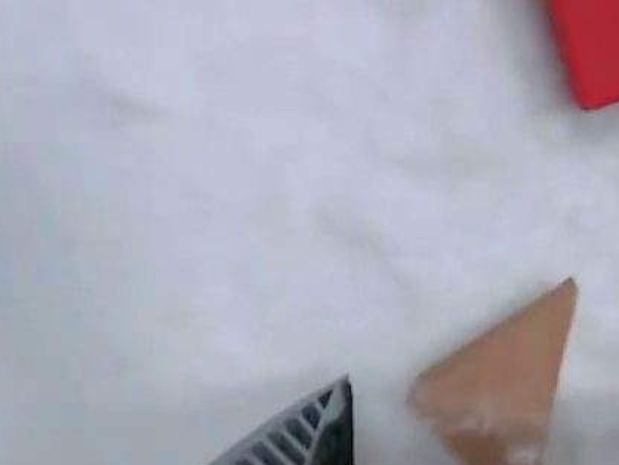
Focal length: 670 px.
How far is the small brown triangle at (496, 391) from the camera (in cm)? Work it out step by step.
True size ≈ 2.5 cm
Opposite edges: (419, 375), (552, 404)
Apparent size = √((552 - 419)² + (404 - 375)²) = 136 px
Depth = focal length · true size / apparent size = 670 · 2.5 / 136 = 12.3 cm
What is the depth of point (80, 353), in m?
0.131
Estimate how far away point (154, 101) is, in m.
0.112
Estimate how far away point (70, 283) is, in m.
0.126
